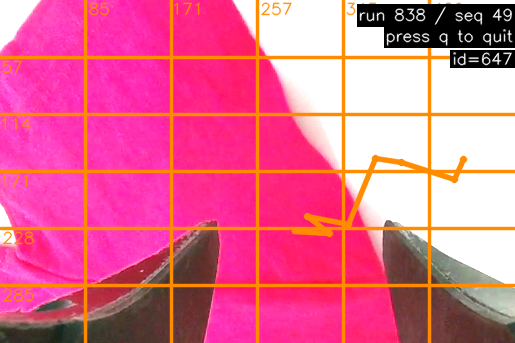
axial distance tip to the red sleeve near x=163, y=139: 5.1 cm
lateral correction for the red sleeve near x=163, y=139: left
